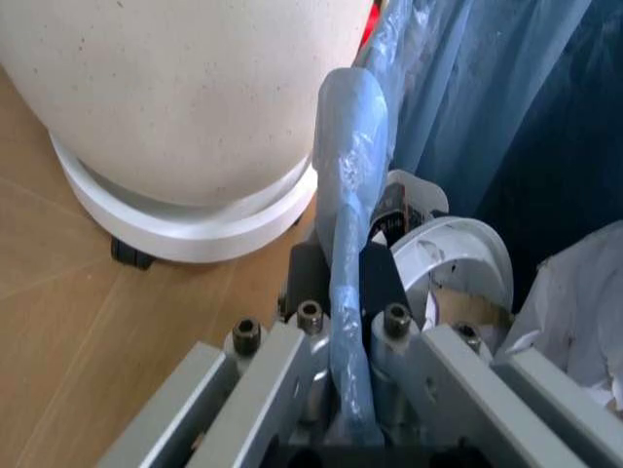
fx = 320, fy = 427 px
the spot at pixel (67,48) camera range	0.223 metres
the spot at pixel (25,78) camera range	0.258 metres
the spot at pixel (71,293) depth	0.441 metres
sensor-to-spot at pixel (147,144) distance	0.277 metres
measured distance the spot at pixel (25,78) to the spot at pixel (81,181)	0.154 metres
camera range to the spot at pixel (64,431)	0.385 metres
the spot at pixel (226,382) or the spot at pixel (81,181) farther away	the spot at pixel (81,181)
